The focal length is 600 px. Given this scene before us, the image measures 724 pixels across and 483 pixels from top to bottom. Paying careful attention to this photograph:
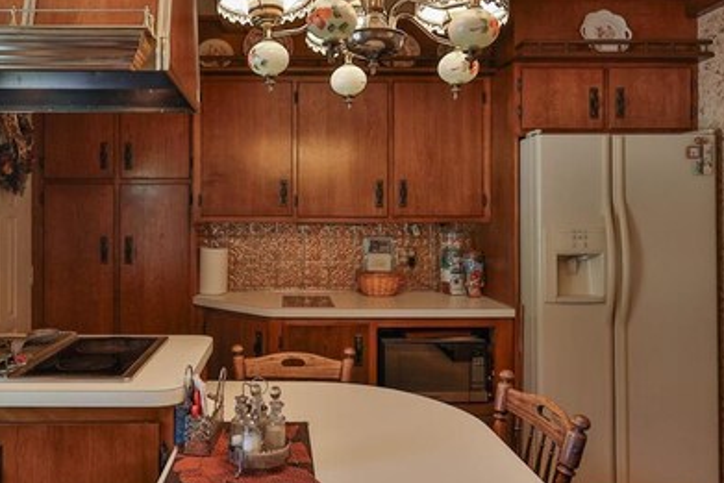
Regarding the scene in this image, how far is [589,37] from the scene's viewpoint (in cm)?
322

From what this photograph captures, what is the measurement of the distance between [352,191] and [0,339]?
1.98m

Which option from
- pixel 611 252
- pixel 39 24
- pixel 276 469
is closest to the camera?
pixel 276 469

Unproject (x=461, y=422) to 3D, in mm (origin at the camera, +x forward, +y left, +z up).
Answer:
(1653, -255, -475)

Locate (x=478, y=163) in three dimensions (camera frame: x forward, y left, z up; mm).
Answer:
(3519, -650, 448)

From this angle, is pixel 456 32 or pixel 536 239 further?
pixel 536 239

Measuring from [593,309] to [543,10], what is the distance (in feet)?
5.06

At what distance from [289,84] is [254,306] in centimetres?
128

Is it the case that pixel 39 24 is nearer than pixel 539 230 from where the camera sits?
Yes

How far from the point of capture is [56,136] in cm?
331

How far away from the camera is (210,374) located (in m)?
3.33

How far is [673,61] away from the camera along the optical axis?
3.23 m

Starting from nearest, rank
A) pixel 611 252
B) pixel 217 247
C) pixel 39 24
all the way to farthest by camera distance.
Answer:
1. pixel 39 24
2. pixel 611 252
3. pixel 217 247

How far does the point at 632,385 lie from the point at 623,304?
0.39 meters

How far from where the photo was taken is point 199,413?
54.8 inches

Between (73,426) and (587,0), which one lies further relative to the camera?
(587,0)

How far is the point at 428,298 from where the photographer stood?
3.49 meters

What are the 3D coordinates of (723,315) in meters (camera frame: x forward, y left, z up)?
(3.17, -1.73, -0.35)

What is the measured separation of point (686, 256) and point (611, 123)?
0.74m

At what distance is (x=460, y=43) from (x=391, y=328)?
1986mm

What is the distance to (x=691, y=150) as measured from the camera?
3.04 m

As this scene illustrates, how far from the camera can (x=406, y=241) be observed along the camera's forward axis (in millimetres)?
3792

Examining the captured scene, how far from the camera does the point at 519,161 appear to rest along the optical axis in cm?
319
